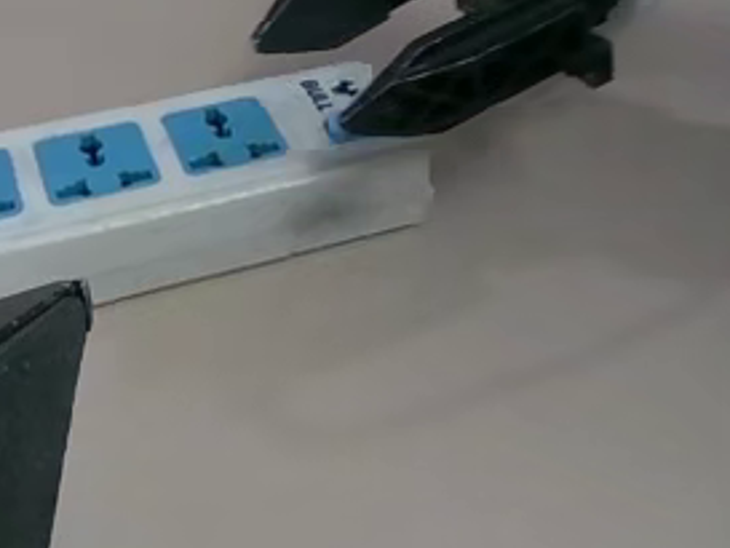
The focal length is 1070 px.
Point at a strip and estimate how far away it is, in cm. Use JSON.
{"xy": [129, 196], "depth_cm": 31.3}
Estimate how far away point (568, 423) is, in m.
0.291
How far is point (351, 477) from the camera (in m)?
0.276
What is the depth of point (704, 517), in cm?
27.0
